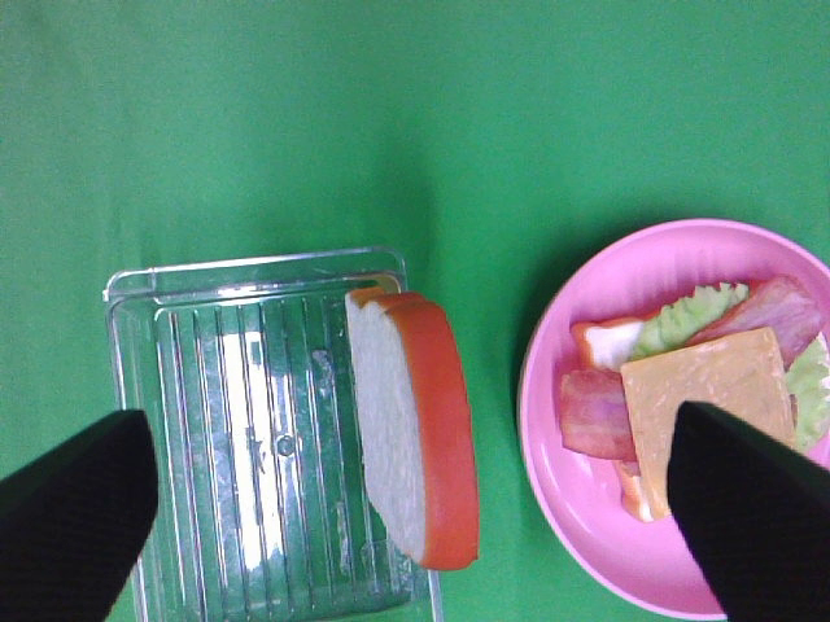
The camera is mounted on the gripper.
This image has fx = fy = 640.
From the camera's viewpoint, on which side of the bacon strip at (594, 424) is the cheese square not located: right or left?
A) right B) left
Answer: B) left
With only leftward moves allowed in the camera's view, which of the bacon strip or the cheese square should be moved to close the gap between them?
A) the cheese square B) the bacon strip
Answer: A) the cheese square
